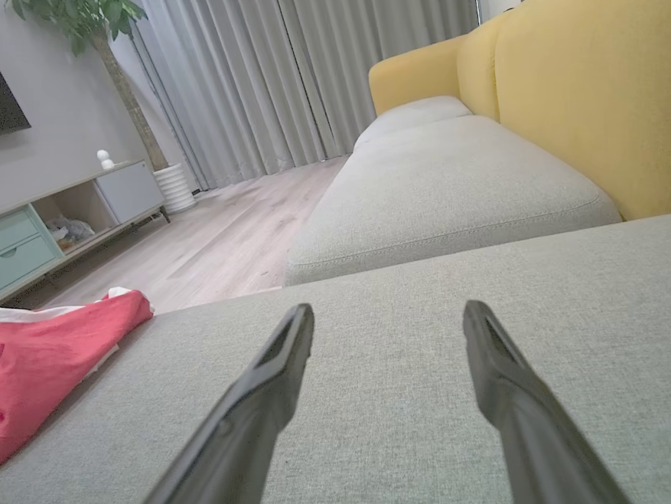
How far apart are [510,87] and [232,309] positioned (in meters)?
1.155

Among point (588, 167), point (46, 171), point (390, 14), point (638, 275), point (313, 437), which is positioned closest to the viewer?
point (313, 437)

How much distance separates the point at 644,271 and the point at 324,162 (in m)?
3.604

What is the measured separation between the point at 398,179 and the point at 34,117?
2868mm

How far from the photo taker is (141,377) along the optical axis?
14.15 inches

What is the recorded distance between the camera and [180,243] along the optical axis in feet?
7.962

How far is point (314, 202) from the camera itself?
2366 mm

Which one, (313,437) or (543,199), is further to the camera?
(543,199)

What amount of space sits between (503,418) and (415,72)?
2.921 metres

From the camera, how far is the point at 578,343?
0.220m

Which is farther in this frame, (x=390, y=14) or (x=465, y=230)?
(x=390, y=14)

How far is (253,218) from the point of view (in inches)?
96.31

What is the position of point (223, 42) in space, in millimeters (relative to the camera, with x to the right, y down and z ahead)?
(-966, -1818, 3559)

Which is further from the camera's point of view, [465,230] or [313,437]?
[465,230]

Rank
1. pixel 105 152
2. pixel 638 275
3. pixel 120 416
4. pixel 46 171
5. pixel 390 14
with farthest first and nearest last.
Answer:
pixel 390 14 → pixel 105 152 → pixel 46 171 → pixel 120 416 → pixel 638 275

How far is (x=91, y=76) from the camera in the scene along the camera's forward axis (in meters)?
3.173

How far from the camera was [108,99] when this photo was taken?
3.280 m

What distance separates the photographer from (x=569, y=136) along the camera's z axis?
0.724m

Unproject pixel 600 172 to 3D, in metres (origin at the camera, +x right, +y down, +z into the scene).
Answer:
(0.451, -0.137, 0.601)

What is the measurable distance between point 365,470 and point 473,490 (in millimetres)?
57

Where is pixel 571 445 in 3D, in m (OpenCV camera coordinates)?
(0.039, 0.032, 0.056)

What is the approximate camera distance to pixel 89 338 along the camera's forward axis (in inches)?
16.41

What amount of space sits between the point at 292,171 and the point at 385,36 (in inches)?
55.40
